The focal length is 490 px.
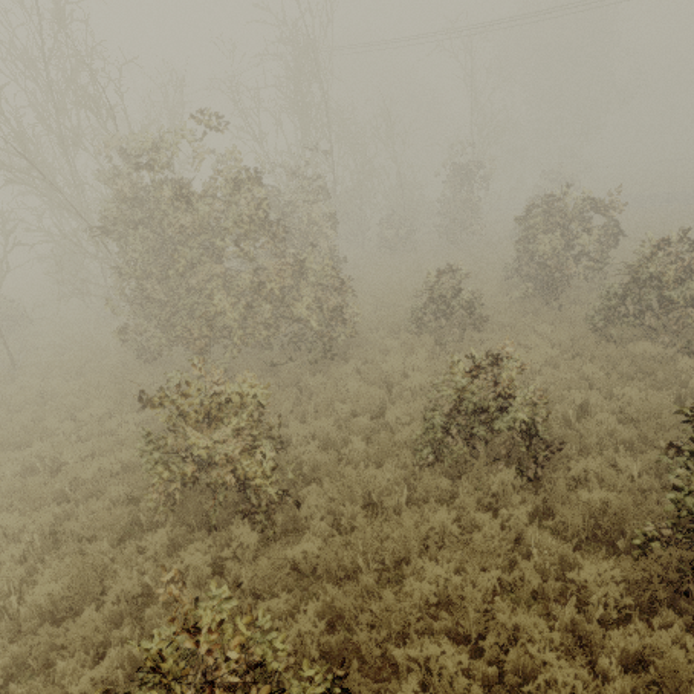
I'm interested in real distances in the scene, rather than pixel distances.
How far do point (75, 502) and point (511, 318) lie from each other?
468 inches

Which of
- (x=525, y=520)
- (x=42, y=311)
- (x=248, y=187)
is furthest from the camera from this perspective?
(x=42, y=311)

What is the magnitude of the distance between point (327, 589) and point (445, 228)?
77.7ft

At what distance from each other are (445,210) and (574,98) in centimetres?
2627

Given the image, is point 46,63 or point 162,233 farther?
point 46,63

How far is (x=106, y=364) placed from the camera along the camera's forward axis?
48.5 ft

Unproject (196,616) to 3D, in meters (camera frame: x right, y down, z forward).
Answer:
(-1.26, 2.24, 4.02)

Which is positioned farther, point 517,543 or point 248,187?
point 248,187

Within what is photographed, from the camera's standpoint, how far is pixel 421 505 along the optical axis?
7.74m

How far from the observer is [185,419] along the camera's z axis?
7.29 meters

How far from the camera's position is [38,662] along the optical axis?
5.80 meters

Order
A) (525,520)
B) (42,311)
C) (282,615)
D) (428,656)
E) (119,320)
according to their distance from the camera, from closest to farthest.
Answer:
(428,656)
(282,615)
(525,520)
(119,320)
(42,311)

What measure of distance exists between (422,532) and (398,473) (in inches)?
60.7

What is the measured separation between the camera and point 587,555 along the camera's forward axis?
6.38 meters

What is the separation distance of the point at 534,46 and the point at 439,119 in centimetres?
1086

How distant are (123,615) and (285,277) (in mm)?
8101

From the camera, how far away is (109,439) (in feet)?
34.2

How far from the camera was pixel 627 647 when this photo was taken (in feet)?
17.2

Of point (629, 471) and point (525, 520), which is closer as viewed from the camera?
point (525, 520)

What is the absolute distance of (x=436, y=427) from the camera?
26.2 feet

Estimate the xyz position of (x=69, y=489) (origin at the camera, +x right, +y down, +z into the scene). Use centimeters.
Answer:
(-540, 277, 928)

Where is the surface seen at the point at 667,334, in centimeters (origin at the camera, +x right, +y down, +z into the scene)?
(787, -32, 1244)
